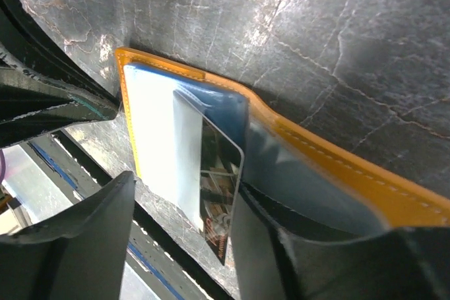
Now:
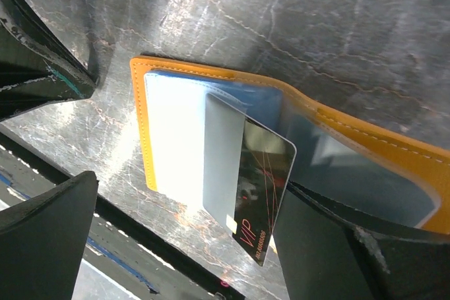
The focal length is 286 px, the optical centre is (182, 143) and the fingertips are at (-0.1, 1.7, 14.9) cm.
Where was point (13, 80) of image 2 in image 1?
[37, 106]
